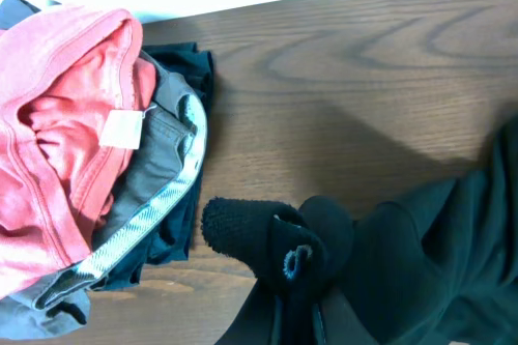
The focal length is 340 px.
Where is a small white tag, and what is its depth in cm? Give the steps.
Pixel: (122, 127)
Opposite edges: (119, 148), (123, 109)
Size in the image = sqrt((123 - 119)^2 + (148 - 109)^2) = 39 px
Physical size ≈ 3.3 cm
Distance from the camera = focal length * physical size / size in the image = 340 * 3.3 / 39 = 28.8 cm
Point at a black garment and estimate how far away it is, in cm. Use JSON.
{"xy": [486, 263], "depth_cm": 31.0}
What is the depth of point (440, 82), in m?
0.387
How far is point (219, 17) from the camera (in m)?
0.448
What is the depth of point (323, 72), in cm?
40.7
